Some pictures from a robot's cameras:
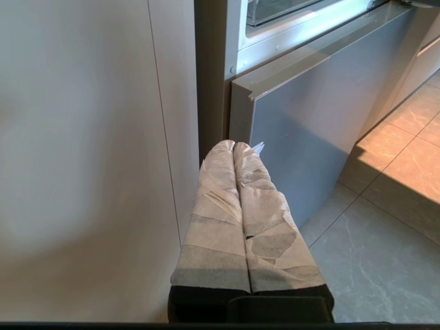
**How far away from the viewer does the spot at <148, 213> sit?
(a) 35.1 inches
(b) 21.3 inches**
b

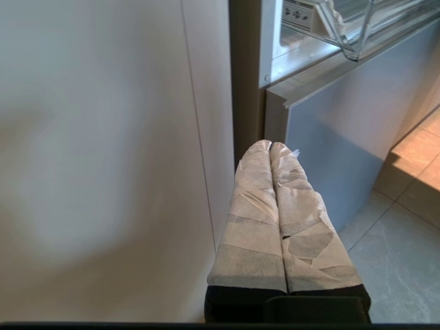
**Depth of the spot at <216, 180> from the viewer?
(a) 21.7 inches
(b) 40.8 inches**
a

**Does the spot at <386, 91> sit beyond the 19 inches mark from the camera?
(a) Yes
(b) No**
a

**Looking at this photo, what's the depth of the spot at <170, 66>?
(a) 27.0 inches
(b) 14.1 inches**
b

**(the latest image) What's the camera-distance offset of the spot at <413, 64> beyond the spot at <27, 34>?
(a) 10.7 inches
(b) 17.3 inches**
b

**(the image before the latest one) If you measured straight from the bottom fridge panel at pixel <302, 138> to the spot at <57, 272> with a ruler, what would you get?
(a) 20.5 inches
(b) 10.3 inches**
a

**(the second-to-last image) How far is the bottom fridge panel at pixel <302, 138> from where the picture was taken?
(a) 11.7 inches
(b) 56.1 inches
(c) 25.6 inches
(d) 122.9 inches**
c

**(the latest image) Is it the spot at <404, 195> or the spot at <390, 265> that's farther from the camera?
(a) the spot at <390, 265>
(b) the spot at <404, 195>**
b

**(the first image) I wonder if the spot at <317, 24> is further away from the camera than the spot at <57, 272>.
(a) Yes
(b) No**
a

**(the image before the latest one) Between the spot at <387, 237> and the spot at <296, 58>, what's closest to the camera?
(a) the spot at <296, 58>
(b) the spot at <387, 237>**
a

